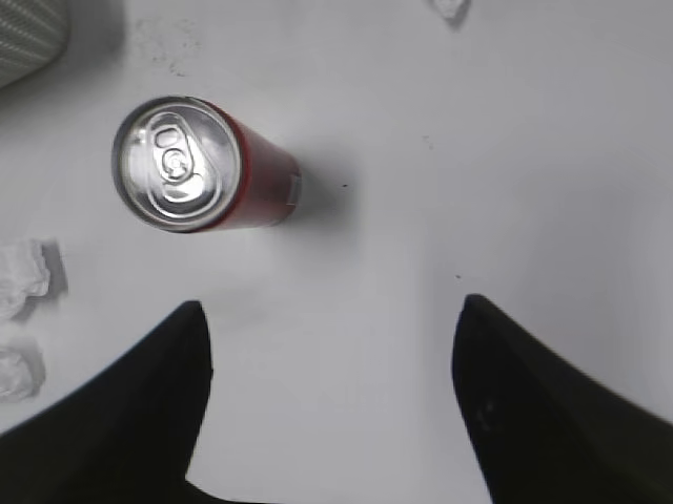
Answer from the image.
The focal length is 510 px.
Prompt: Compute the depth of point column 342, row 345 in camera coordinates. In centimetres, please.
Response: 34.2

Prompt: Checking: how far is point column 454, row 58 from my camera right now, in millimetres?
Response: 331

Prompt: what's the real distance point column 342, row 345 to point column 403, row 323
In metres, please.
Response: 0.043

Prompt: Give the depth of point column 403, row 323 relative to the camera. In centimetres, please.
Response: 33.7

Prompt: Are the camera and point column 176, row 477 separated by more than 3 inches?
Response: yes

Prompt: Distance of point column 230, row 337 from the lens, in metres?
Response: 0.350

